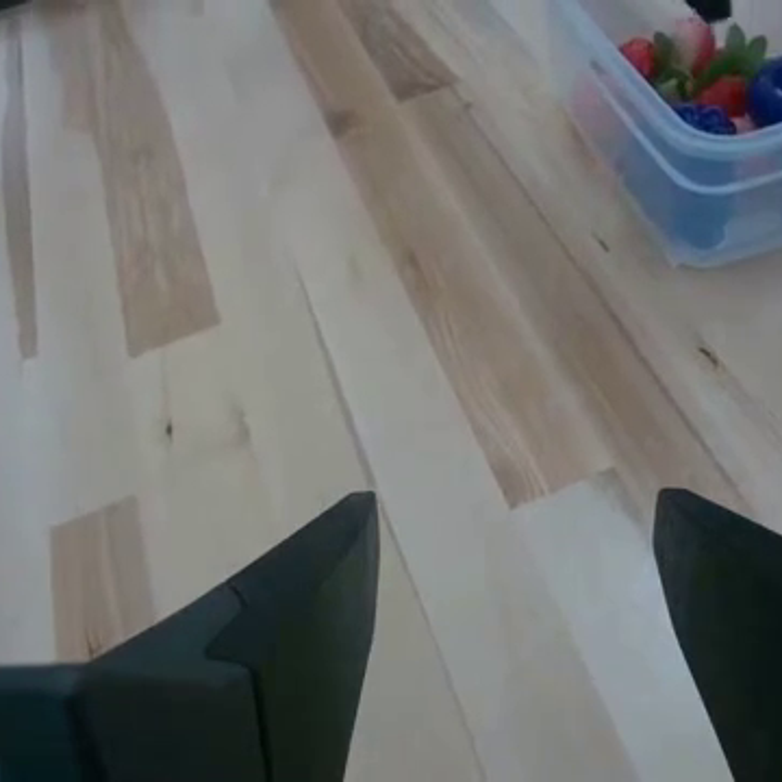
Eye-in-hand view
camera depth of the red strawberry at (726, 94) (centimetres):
32.7
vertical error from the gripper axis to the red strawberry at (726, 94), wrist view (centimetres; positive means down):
-7.3
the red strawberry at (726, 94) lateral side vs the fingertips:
right
